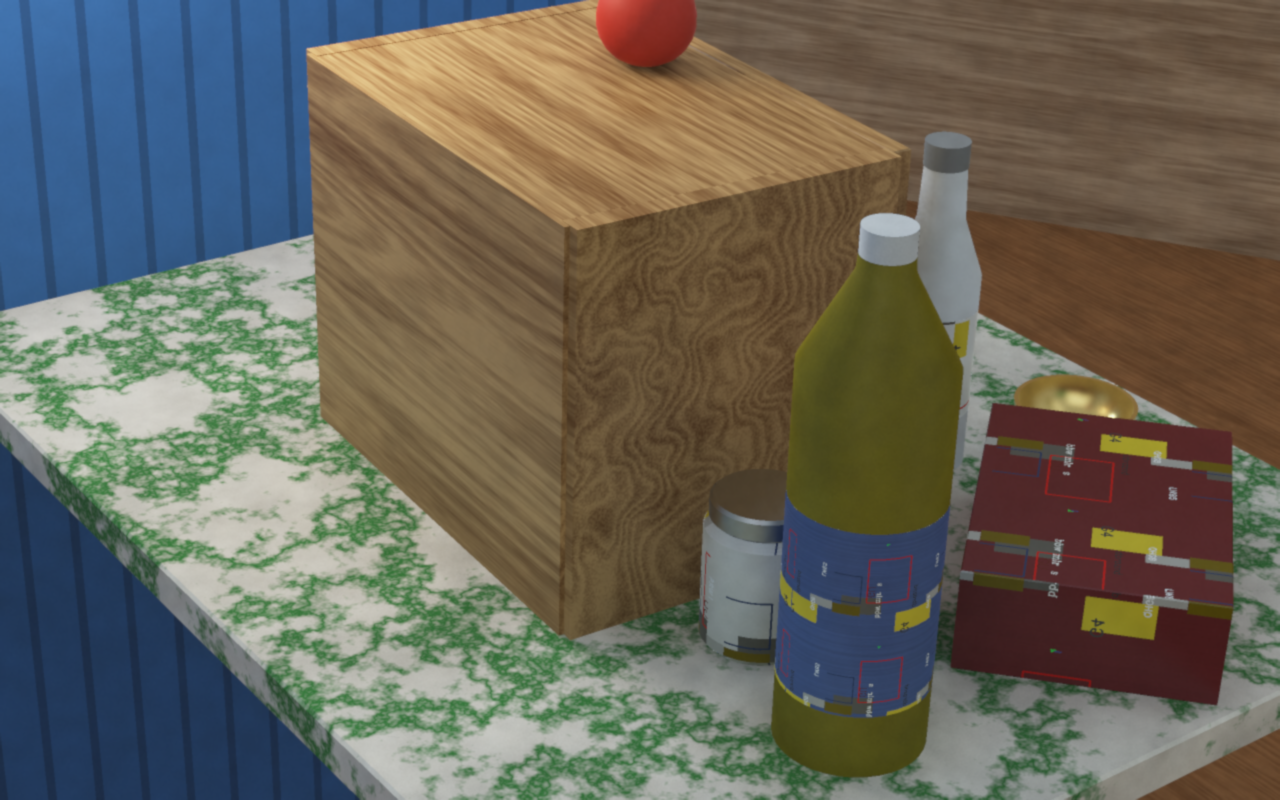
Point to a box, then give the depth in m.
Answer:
(1099, 555), 1.394 m

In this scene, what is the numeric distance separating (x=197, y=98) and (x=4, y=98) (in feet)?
0.513

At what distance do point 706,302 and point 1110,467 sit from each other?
29.9cm

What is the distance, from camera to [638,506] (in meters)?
1.408

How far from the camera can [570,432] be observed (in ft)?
4.462

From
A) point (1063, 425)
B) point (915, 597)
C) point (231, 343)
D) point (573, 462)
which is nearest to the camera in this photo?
point (915, 597)

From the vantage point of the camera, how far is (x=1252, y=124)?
12.350 ft

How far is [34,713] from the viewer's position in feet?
6.446

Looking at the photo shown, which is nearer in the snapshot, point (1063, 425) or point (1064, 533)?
point (1064, 533)

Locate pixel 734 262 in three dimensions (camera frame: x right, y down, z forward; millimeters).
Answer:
(54, -79, 1371)

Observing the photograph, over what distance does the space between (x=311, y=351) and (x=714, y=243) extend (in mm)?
492

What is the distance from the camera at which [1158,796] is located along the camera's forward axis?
8.404 ft

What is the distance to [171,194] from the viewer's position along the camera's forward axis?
1.850 meters

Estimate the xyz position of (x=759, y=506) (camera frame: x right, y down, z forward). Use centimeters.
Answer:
(6.9, 6.1, 137.0)

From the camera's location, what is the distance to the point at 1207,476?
1.483m

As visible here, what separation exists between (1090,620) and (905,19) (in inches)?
103.75

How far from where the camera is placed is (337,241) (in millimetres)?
1570

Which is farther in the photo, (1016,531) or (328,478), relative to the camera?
(328,478)
